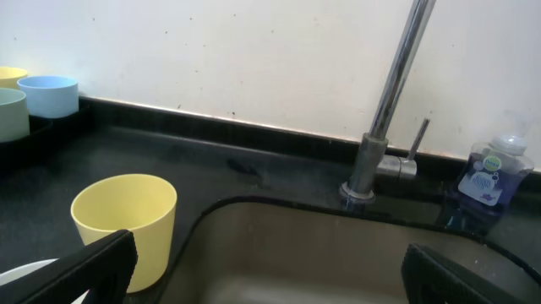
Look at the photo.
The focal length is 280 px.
Measured from the fingertips, the faucet at pixel (374, 163) is 13.1 in away.
The lateral shift required before the jaws line up with the cup at pixel (128, 202) is 5.4 in to the left.
The fingertips would draw level with the cup at pixel (128, 202) after a forward move of 5.4 in.
